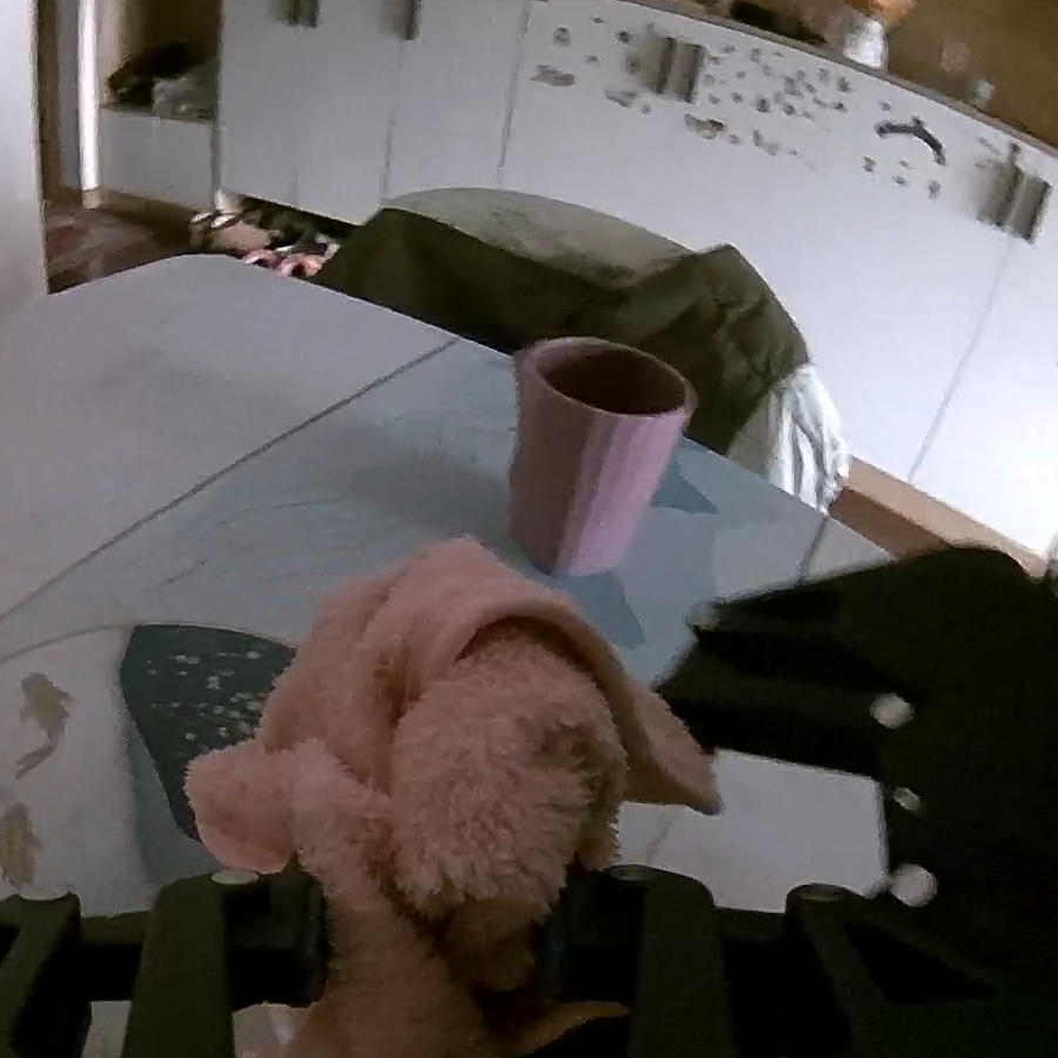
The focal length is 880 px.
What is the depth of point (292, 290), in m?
0.662
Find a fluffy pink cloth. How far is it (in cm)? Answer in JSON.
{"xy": [450, 746], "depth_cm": 12.1}
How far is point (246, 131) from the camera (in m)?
2.355
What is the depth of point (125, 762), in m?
0.330
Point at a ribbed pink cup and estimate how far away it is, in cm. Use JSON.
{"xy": [613, 461], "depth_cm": 38.4}
